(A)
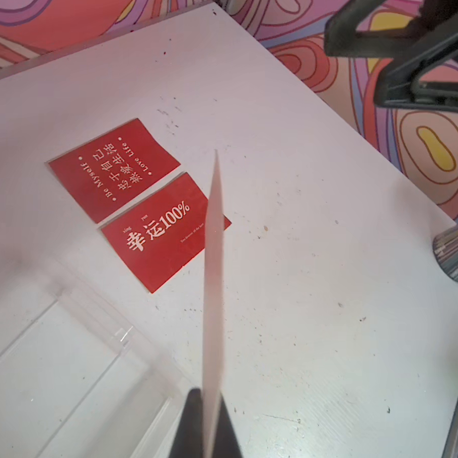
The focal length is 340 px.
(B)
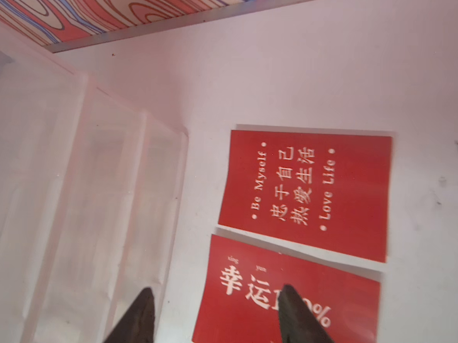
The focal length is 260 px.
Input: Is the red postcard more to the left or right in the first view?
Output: Left
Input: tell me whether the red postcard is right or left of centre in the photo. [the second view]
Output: Right
